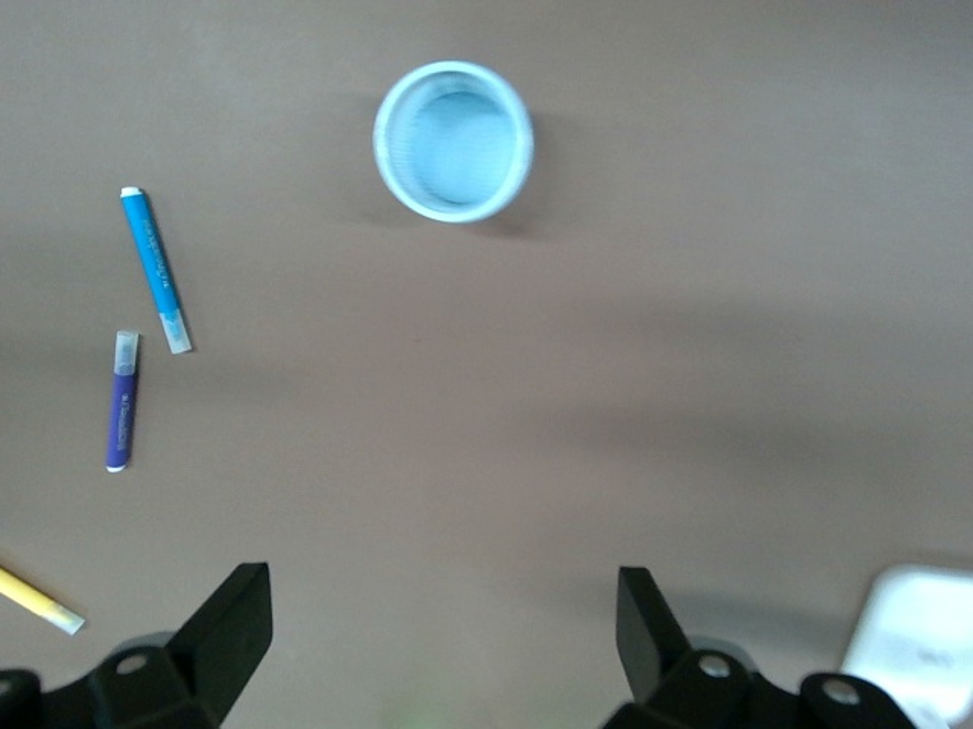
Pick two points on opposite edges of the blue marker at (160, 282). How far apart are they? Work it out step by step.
Real size ~ 13.2 cm
Edges: (129, 187), (184, 351)
Size in pixels = sqrt((184 - 129)**2 + (351 - 187)**2) = 173 px
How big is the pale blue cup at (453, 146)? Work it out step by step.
Real size ~ 8.9 cm
Edges: (453, 61), (453, 222)
Size in pixels = 222 - 61 = 161 px
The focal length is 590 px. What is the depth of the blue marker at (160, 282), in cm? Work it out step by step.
Depth = focal length * real size / size in pixels = 590 * 13.2 / 173 = 45.0 cm
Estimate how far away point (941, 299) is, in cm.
46.2
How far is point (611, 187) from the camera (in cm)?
44.3
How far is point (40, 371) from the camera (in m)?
0.500
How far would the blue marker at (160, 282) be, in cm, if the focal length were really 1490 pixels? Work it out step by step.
Depth = focal length * real size / size in pixels = 1490 * 13.2 / 173 = 113.7 cm
